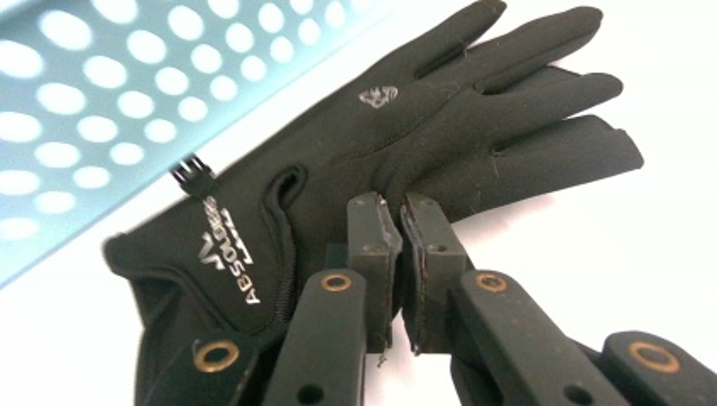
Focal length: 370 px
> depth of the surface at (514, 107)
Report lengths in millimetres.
117 mm
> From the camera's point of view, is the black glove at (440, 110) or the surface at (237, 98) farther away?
the surface at (237, 98)
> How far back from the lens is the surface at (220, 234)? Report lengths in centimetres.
10.8 cm
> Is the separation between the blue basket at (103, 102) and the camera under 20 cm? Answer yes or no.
yes
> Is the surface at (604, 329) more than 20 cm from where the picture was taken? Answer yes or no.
no
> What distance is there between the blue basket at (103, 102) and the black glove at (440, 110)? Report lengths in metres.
0.112 m
